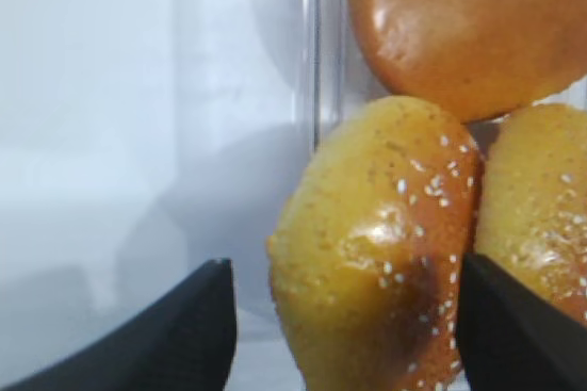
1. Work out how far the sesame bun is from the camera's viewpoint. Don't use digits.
Twelve centimetres.
